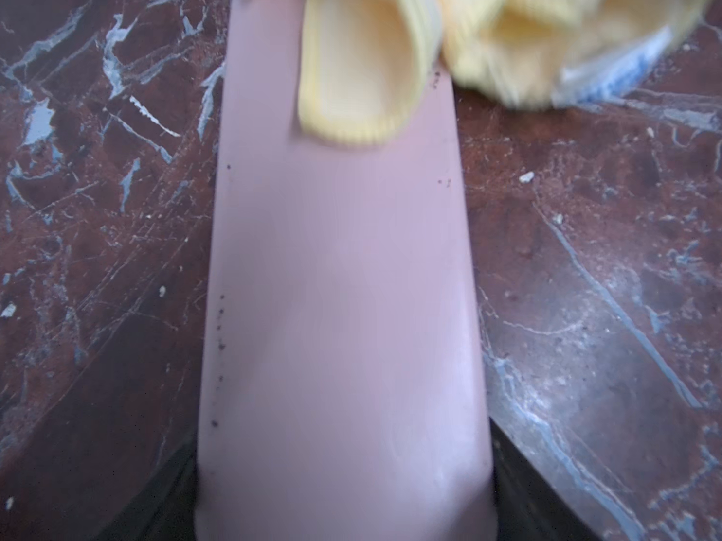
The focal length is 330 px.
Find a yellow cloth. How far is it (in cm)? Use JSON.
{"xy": [547, 32], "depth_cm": 10.6}
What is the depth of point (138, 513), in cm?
6.9
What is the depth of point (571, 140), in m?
0.12
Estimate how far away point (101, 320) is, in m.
0.13
